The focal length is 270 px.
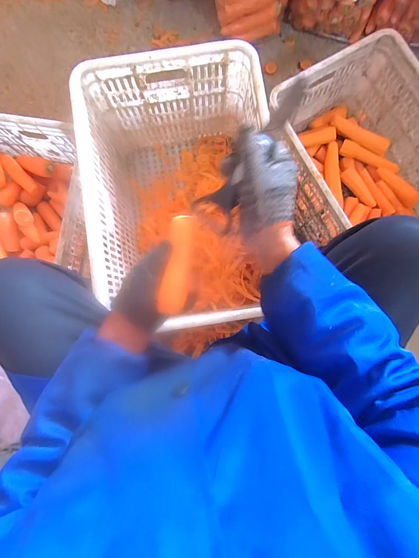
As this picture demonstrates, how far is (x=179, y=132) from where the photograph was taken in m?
0.864

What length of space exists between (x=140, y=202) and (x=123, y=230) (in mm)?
188

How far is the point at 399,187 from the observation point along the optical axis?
0.802 metres

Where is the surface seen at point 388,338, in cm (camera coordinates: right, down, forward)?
(19.7, 6.5, 29.3)

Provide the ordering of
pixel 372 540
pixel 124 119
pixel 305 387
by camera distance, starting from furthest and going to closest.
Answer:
pixel 124 119 > pixel 305 387 > pixel 372 540

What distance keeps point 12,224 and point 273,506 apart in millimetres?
937

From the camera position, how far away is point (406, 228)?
357 millimetres

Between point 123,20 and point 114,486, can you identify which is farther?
point 123,20

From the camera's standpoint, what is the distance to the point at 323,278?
307 millimetres

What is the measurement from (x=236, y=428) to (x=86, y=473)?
12.7 centimetres

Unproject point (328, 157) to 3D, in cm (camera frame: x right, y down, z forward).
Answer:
(37.7, -38.6, 84.6)

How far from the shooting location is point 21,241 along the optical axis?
2.604 ft

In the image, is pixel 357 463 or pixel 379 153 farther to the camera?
pixel 379 153

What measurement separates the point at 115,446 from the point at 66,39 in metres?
1.313

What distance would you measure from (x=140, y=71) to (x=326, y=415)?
765 mm

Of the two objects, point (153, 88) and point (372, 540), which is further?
point (153, 88)

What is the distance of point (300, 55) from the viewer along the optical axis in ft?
3.149

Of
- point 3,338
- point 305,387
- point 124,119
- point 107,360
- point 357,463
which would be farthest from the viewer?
point 124,119

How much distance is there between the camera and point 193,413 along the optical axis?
9.97 inches

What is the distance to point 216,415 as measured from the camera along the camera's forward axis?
9.54 inches

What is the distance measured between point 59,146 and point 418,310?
0.888 m

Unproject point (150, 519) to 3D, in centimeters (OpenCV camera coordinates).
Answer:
(-3.8, 15.7, 17.4)

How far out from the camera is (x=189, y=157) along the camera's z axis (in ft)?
2.961
